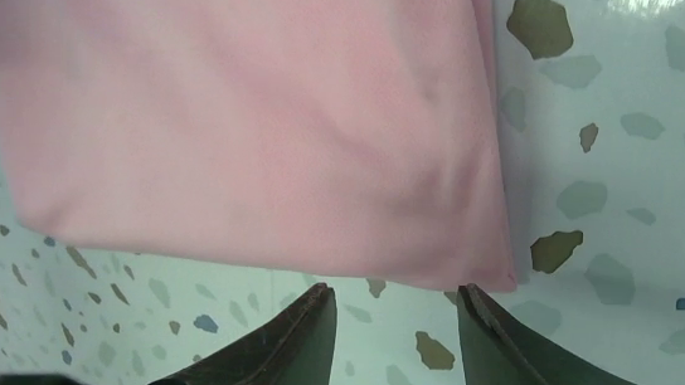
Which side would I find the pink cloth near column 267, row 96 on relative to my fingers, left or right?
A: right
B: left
B
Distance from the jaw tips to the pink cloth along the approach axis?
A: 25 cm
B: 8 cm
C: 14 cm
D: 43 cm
B
